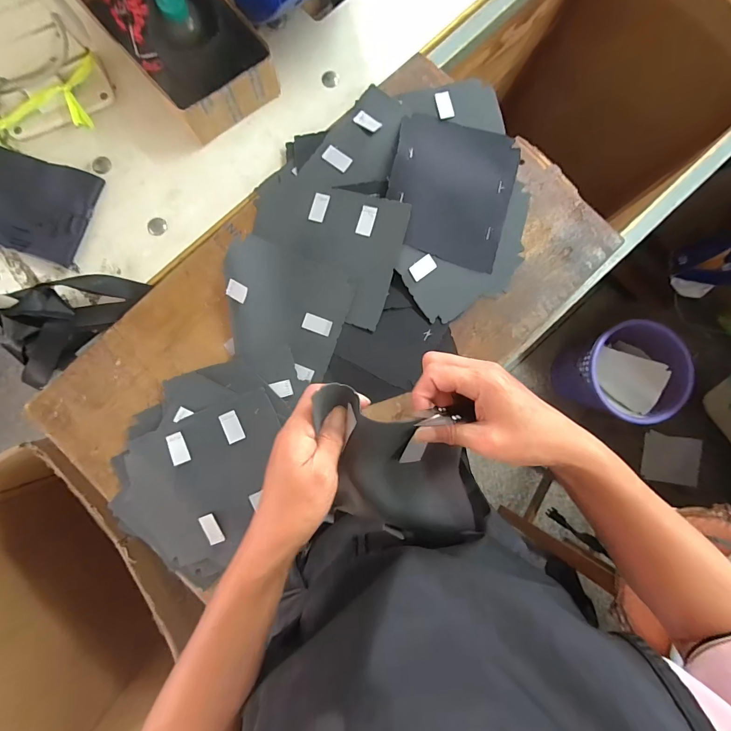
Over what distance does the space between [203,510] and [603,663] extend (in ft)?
1.338

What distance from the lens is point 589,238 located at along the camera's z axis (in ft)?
1.677

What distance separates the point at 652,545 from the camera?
9.98 inches

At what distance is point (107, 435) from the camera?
1.537 ft

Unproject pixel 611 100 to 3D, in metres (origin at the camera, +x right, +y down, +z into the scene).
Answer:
(0.600, -0.645, 0.880)

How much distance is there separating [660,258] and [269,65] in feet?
4.081

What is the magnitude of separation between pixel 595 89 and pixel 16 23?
1.115m

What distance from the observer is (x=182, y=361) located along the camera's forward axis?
0.470 m

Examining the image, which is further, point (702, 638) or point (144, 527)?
point (144, 527)

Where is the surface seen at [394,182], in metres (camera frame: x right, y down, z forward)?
(0.037, -0.236, 0.465)

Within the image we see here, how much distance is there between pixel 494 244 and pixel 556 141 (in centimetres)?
82.5

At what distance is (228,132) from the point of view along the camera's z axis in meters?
0.503

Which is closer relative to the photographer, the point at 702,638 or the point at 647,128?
the point at 702,638

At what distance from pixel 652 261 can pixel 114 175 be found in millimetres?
1428

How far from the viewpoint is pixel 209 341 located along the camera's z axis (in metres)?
0.469

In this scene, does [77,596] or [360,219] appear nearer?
[360,219]

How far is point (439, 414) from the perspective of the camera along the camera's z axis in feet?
0.798

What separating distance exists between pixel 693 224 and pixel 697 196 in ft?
0.259

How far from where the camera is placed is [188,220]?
1.635ft

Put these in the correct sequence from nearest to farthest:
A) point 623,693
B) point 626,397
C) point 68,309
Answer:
point 623,693 → point 68,309 → point 626,397

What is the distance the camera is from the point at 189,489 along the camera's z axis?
0.437 metres

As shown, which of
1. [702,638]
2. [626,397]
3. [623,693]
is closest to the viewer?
[623,693]

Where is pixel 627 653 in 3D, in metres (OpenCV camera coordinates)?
(0.142, 0.156, 0.196)
